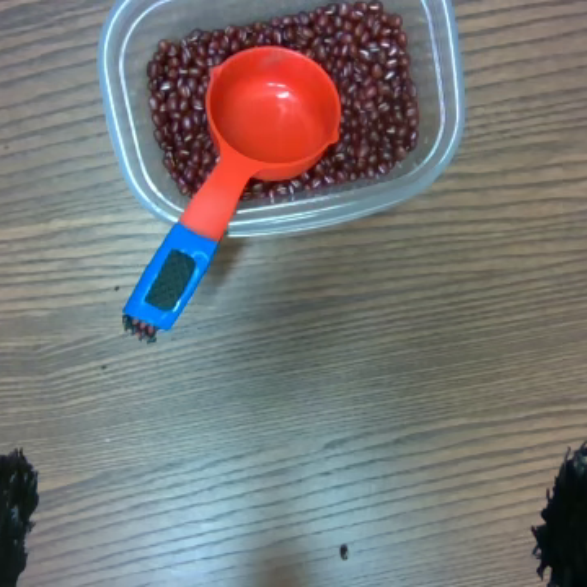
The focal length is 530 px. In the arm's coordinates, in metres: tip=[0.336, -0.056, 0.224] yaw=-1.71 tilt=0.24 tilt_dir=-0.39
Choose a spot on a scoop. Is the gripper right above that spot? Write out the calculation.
Scoop: pixel (274, 103)
Where the gripper would land: (275, 275)
Gap right in the picture ≈ 0.000 m
Gap up in the picture ≈ 0.095 m
Picture right, in the arm's axes = (cos(yaw), sin(yaw)) = (cos(-1.71), sin(-1.71)) = (-0.139, -0.990)
Picture up, in the arm's axes = (-sin(yaw), cos(yaw)) = (0.990, -0.139)
Move = gap right × picture right + gap up × picture up = 0.000 × (-0.139, -0.990) + 0.095 × (0.990, -0.139) = (0.094, -0.013) m
Goal = tip + move = (0.336, -0.056) + (0.094, -0.013) = (0.430, -0.069) m
Length of the move = √(0.094² + (-0.013)²) = 0.095 m
Lined up (within 0.02 m)? 0.095 ≥ 0.02, so no
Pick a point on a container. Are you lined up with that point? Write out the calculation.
Container: pixel (397, 188)
Where the gripper would land: (275, 275)
Gap right in the picture ≈ 0.055 m
Gap up in the picture ≈ 0.052 m
Picture right, in the arm's axes = (cos(yaw), sin(yaw)) = (cos(-1.71), sin(-1.71)) = (-0.139, -0.990)
Picture up, in the arm's axes = (-sin(yaw), cos(yaw)) = (0.990, -0.139)
Move = gap right × picture right + gap up × picture up = 0.055 × (-0.139, -0.990) + 0.052 × (0.990, -0.139) = (0.044, -0.062) m
Goal = tip + move = (0.336, -0.056) + (0.044, -0.062) = (0.380, -0.118) m
Length of the move = √(0.044² + (-0.062)²) = 0.076 m
Lined up (within 0.02 m)? 0.076 ≥ 0.02, so no
